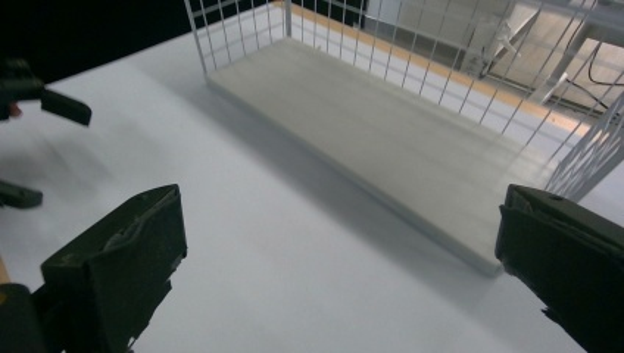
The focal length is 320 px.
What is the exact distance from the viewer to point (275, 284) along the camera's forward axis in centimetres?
24.9

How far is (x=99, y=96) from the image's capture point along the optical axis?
40.5 cm

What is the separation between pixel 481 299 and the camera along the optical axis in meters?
0.240

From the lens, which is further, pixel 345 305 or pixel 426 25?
pixel 426 25

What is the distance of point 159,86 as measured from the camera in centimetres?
42.0

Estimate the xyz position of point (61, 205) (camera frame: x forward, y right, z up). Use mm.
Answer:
(298, -235, -27)

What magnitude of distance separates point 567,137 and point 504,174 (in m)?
0.102

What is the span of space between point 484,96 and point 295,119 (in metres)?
0.242

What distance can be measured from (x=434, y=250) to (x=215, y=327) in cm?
18.2

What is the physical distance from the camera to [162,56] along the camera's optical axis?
1.537ft

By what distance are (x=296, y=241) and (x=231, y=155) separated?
0.412 ft

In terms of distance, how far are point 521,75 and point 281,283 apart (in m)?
1.706

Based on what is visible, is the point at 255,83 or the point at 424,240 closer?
the point at 424,240

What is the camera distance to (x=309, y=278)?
0.252m

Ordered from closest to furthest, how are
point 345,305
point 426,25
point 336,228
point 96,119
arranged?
point 345,305, point 336,228, point 96,119, point 426,25

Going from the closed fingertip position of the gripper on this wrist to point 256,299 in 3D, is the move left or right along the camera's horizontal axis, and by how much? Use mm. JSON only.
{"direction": "left", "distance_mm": 50}

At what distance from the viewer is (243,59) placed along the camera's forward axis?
0.441m

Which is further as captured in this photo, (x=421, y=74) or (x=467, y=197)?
(x=421, y=74)

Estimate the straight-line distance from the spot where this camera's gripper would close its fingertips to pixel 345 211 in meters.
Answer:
0.183

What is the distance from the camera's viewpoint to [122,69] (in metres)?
0.445

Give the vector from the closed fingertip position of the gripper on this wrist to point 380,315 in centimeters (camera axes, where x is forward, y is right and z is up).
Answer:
(12.1, 4.2, -9.5)

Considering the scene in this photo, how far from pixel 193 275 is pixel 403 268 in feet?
0.552

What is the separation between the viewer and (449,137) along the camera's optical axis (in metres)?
0.339

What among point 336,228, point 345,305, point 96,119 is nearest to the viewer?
point 345,305

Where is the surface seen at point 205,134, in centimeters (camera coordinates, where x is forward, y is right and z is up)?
(36.2, -12.0, 4.7)

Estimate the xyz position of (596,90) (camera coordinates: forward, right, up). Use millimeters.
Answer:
(1329, 1194, 359)

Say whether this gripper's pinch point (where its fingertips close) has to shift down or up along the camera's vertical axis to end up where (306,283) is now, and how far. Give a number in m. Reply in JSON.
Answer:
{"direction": "down", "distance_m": 0.077}
